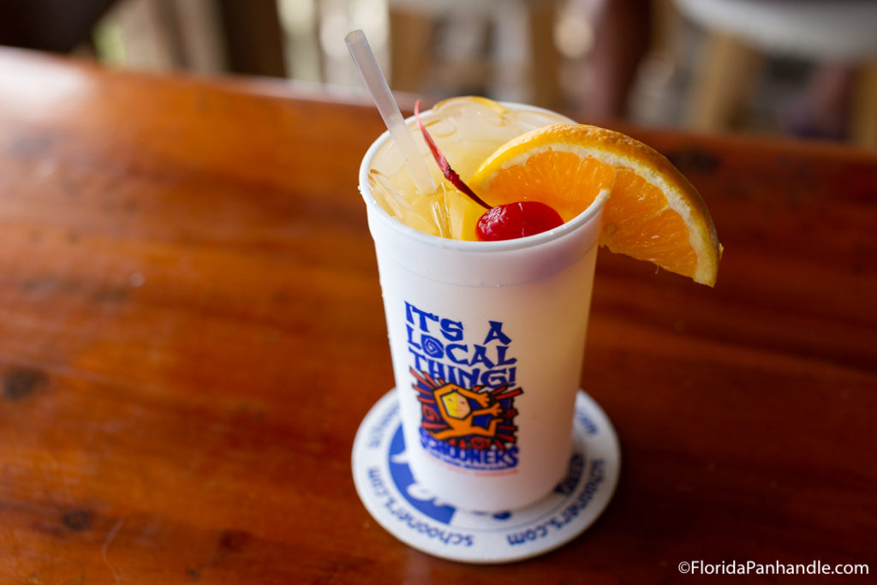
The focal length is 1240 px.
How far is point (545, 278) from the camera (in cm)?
43.1
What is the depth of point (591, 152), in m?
0.430
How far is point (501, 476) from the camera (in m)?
0.492
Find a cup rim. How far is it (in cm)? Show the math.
Pixel: (462, 242)
Edges: (360, 193), (588, 221)
Size in the image = √((588 - 360)² + (221 - 193)²) = 230 px
Actual size ≈ 7.8 cm
Depth = focal length · actual size / size in the image = 1240 · 7.8 / 230 = 42.1 cm
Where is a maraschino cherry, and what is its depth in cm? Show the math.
Pixel: (497, 214)
Edges: (414, 116), (535, 233)
Size in the image = √((535 - 414)² + (233 - 116)²) = 168 px
Actual size ≈ 5.9 cm
Depth = focal length · actual size / size in the image = 1240 · 5.9 / 168 = 43.5 cm
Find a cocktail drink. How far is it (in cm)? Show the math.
Pixel: (507, 288)
Edges: (447, 502), (556, 116)
Size in the image = √((556 - 447)² + (502 - 116)²) = 401 px
Actual size ≈ 14.6 cm
Depth = focal length · actual size / size in the image = 1240 · 14.6 / 401 = 45.1 cm
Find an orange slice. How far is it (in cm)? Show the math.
Pixel: (631, 204)
Edges: (500, 147), (721, 247)
Size in the image = √((721 - 500)² + (247 - 147)²) = 243 px
Actual size ≈ 8.7 cm
Depth = focal length · actual size / size in the image = 1240 · 8.7 / 243 = 44.4 cm
